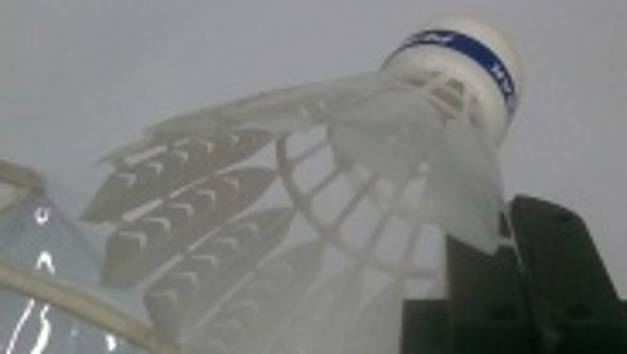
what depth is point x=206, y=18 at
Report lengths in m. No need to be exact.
0.40 metres

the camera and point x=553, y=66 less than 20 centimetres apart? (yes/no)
no

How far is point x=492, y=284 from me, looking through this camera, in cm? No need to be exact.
9 centimetres

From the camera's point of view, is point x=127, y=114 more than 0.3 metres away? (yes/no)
yes

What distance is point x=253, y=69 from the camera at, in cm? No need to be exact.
39 centimetres

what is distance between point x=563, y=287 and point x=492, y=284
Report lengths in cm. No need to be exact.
1 centimetre

